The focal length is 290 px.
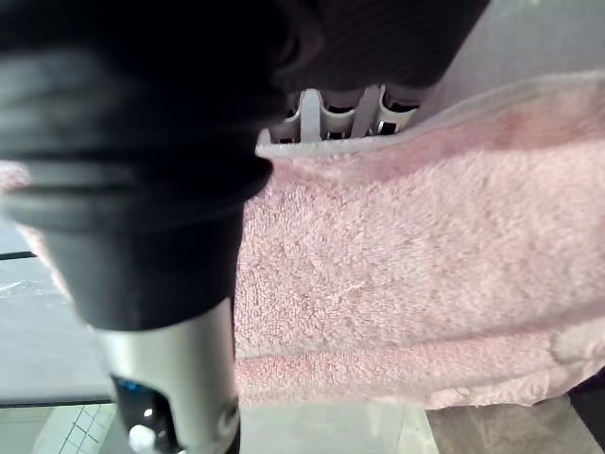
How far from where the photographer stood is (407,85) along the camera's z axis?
0.237 ft

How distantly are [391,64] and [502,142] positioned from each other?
89mm

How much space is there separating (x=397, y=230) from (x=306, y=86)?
0.248 feet

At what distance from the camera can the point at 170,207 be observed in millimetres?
50

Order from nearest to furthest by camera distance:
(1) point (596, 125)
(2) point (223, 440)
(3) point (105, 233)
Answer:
1. (3) point (105, 233)
2. (2) point (223, 440)
3. (1) point (596, 125)

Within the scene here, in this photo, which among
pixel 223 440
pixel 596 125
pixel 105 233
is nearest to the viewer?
pixel 105 233

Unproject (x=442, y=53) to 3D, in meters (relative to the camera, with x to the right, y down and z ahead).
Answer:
(0.032, -0.039, 0.062)

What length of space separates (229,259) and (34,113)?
0.138ft

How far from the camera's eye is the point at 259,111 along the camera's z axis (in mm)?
58

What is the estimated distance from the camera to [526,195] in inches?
4.93

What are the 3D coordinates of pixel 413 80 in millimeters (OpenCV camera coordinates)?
(29, -38, 70)

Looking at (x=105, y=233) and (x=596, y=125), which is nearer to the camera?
(x=105, y=233)

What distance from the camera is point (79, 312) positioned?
61mm

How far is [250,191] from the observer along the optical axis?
0.06 metres

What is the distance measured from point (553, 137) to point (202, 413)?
0.17m

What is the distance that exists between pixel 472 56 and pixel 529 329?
15.3 centimetres

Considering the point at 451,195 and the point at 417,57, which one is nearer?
the point at 417,57

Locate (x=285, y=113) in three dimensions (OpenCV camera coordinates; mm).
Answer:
(-2, -29, 68)

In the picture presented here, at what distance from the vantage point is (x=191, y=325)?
0.208 ft

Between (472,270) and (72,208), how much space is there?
15.3 centimetres

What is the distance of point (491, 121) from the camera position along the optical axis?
0.395ft

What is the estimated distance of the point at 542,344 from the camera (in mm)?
167

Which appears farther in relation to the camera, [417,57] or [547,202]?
[547,202]
